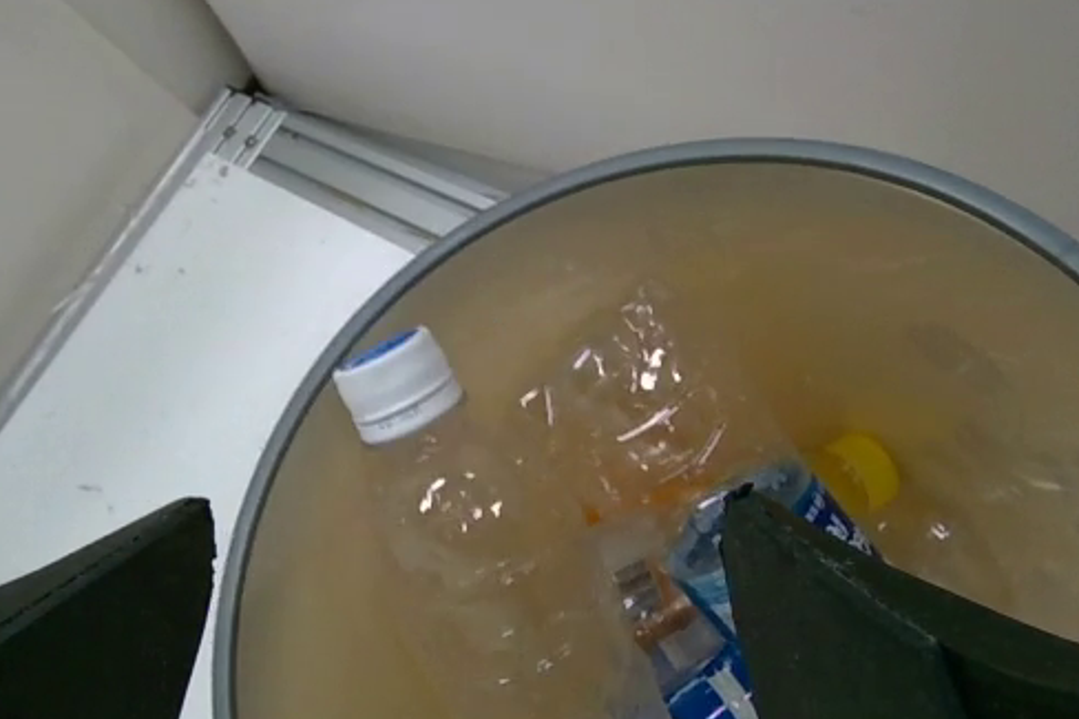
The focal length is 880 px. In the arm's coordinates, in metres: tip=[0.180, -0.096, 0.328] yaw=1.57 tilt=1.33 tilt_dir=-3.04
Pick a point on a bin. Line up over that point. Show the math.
Bin: pixel (894, 299)
Going straight down, the gripper lands at: (705, 672)
Offset right in the image ≈ 0.081 m
Offset up in the image ≈ 0.077 m
Image right, in the arm's axes = (cos(yaw), sin(yaw)) = (cos(1.57), sin(1.57)) = (0.001, 1.000)
Image up, in the arm's axes = (-sin(yaw), cos(yaw)) = (-1.000, 0.001)
Move = offset right × image right + offset up × image up = 0.081 × (0.001, 1.000) + 0.077 × (-1.000, 0.001) = (-0.077, 0.081) m
Goal = tip + move = (0.180, -0.096) + (-0.077, 0.081) = (0.103, -0.015) m
Length of the move = √((-0.077)² + 0.081²) = 0.112 m
Lined up before moving (within 0.02 m)? 0.112 ≥ 0.02, so no
